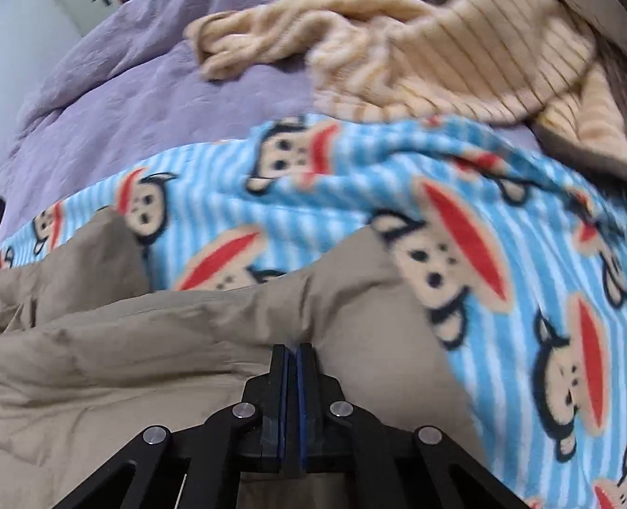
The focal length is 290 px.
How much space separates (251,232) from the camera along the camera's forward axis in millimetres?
162

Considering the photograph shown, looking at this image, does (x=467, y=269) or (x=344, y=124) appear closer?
(x=467, y=269)

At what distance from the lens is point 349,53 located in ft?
0.635

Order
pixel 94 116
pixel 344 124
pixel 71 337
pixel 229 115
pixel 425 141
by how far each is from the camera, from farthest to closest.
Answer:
1. pixel 94 116
2. pixel 229 115
3. pixel 344 124
4. pixel 425 141
5. pixel 71 337

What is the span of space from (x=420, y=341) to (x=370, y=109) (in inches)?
6.37

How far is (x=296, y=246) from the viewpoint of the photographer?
0.154m

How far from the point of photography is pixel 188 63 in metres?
0.337

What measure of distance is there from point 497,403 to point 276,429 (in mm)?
109

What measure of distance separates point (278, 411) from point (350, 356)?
4.3 centimetres

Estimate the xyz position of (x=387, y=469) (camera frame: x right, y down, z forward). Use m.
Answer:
(0.017, 0.045, 0.048)

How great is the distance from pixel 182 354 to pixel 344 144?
147mm

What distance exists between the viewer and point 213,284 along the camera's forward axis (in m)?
0.151

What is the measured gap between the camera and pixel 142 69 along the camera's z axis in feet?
1.197

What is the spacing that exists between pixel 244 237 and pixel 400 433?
13.0cm

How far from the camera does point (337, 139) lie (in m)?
0.173

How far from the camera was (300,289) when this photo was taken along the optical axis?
0.389 ft

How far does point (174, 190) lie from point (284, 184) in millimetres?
78

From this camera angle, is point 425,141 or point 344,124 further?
point 344,124

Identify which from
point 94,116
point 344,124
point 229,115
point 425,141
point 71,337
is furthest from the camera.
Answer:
point 94,116

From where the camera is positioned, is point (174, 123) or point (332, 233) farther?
point (174, 123)

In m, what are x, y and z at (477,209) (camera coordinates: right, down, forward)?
(0.089, -0.026, 0.136)

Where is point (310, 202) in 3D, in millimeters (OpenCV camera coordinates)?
(-1, -30, 161)

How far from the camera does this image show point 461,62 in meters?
0.199
